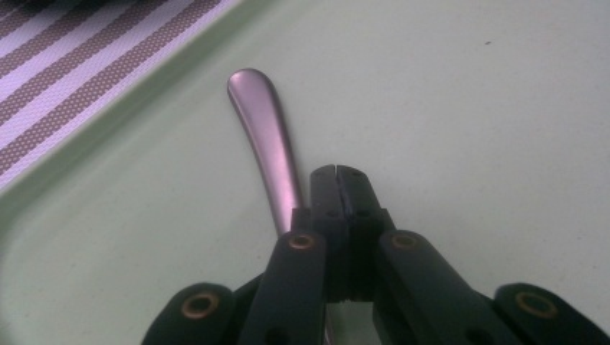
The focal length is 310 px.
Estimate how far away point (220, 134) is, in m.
0.124
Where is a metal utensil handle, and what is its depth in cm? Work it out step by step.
Location: (262, 135)
Edges: (254, 154), (288, 142)
Size in pixels = √((288 - 254)² + (154 - 142)²) = 36 px
Physical size ≈ 1.4 cm
Distance from the camera = focal length · physical size / size in pixels = 310 · 1.4 / 36 = 12.1 cm
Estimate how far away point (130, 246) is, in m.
0.109
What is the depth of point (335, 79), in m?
0.130
